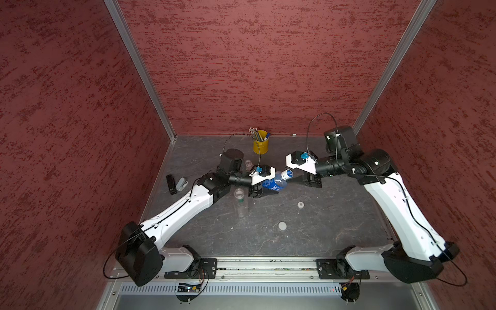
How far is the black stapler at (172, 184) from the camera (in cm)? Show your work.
Real span ≈ 11.2 cm
Endpoints: (169, 174), (174, 194)
Apparent span = √((174 − 169)² + (194 − 174)²) = 21 px
Focal length ≈ 190 px
Distance = focal length × real span ÷ apparent span = 190 × 11.2 ÷ 21 = 101.3 cm
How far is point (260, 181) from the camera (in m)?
0.604
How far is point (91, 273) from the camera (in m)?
0.649
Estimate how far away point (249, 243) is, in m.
0.824
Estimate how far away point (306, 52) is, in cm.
85.3
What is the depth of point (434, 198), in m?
0.701
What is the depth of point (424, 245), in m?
0.380
